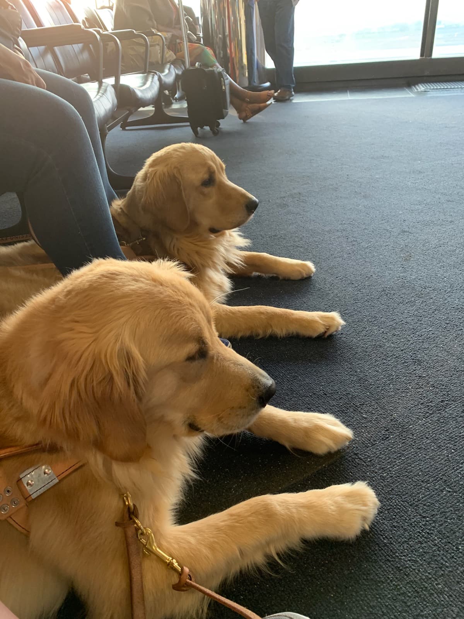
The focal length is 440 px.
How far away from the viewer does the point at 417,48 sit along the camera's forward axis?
7.45 m

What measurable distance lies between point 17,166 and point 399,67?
7.54m

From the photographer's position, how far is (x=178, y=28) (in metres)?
6.52

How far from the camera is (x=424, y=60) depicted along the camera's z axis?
23.4 feet

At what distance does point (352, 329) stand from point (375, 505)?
3.05 feet

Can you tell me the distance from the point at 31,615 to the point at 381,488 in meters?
1.05

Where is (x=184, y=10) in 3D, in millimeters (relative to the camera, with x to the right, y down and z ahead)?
(-761, -4805, 7023)

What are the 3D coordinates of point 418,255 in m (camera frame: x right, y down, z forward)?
(1.09, -0.31, 2.56)

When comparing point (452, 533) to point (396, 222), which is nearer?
point (452, 533)

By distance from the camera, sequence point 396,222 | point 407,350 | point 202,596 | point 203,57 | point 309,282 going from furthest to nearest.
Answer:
1. point 203,57
2. point 396,222
3. point 309,282
4. point 407,350
5. point 202,596

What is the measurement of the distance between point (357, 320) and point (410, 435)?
28.1 inches

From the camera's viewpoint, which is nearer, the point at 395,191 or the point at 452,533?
the point at 452,533

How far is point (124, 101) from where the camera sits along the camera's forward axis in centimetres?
385

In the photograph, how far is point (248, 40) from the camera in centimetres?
691

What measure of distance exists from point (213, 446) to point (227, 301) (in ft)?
3.39

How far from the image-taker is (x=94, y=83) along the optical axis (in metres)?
4.00

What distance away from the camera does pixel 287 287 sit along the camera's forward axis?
2457 mm

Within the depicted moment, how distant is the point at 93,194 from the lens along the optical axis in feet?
5.82

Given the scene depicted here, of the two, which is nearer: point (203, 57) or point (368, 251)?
point (368, 251)

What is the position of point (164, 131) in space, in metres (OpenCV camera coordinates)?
(-0.91, -2.41, 5.92)

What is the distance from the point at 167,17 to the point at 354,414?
6830mm

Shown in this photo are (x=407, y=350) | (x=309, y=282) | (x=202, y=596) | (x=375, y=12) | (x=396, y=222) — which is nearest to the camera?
(x=202, y=596)

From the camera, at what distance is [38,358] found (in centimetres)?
96
